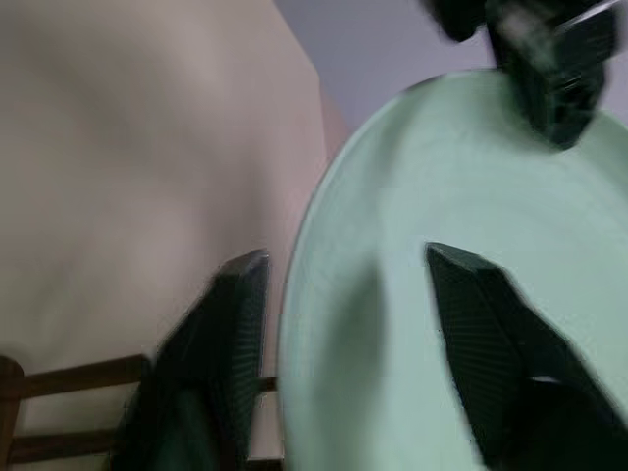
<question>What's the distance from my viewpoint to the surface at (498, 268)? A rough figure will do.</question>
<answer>8 centimetres.</answer>
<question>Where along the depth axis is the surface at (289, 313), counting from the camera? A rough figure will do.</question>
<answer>9 centimetres.</answer>
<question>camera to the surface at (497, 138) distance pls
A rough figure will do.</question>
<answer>15 centimetres.</answer>
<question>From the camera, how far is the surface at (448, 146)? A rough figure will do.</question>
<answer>14 centimetres.</answer>
